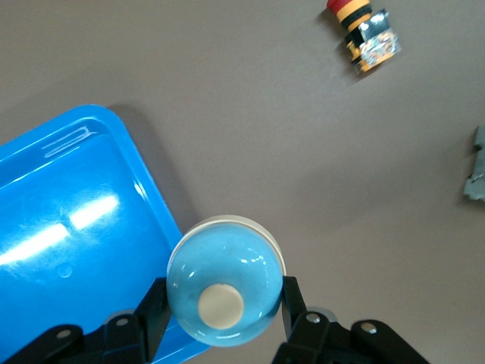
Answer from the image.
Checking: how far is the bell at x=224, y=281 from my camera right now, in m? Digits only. 0.128
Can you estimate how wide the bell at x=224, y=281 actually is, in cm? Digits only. 5.5
